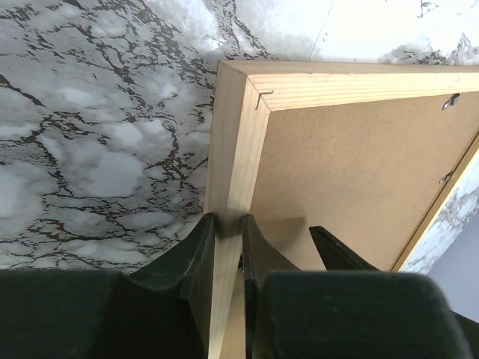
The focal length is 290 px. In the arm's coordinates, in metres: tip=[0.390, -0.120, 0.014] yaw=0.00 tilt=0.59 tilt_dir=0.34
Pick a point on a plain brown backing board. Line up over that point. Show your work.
Plain brown backing board: at (355, 170)
Where the gripper would land: (228, 220)
Gap right in the image ≈ 0.105 m
Gap up in the image ≈ -0.014 m (measured parallel to the ground, though from here the point appears above the landing spot)
Image right, in the arm's axes = (cos(yaw), sin(yaw)) = (cos(0.00), sin(0.00)) = (1.000, 0.000)
Image up, in the arm's axes = (-sin(yaw), cos(yaw)) = (0.000, 1.000)
Move = gap right × image right + gap up × image up = 0.105 × (1.000, 0.000) + (-0.014) × (0.000, 1.000) = (0.105, -0.014) m
Target = tip + move = (0.390, -0.120) + (0.105, -0.014) = (0.495, -0.134) m
Length of the move = √(0.105² + (-0.014)²) = 0.106 m
Lined up already (within 0.02 m)? 0.106 ≥ 0.02, so no
